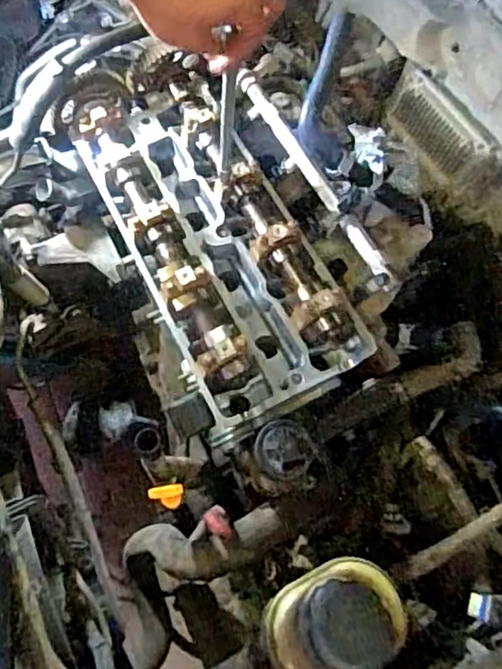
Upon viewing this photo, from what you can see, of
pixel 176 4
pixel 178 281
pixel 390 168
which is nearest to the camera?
pixel 176 4

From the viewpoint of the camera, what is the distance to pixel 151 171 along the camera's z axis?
29.47 inches

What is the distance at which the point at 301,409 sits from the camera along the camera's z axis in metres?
0.736

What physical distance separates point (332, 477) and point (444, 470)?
0.126 meters

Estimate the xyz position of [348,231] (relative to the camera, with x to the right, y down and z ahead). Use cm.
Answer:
(10.7, -12.6, 72.1)

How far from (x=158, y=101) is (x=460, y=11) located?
1.301 feet

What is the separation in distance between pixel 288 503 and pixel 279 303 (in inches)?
9.04

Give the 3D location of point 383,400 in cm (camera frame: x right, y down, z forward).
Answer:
(14.7, 6.8, 76.9)

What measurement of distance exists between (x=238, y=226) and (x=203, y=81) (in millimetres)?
224

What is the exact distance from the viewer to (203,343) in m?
0.686

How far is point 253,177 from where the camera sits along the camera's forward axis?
2.368 ft

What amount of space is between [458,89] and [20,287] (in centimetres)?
68.1

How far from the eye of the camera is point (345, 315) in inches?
27.82

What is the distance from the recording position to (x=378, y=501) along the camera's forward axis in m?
0.780

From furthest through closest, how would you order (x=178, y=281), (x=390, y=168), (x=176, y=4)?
1. (x=390, y=168)
2. (x=178, y=281)
3. (x=176, y=4)

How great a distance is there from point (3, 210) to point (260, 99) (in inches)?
16.97

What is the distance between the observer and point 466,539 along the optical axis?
67.9 centimetres

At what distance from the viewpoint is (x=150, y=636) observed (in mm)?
966

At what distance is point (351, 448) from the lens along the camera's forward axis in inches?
30.29

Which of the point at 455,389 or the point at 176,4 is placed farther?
the point at 455,389

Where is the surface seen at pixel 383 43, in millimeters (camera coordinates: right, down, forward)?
(203, -464, 947)

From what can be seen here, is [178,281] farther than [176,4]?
Yes
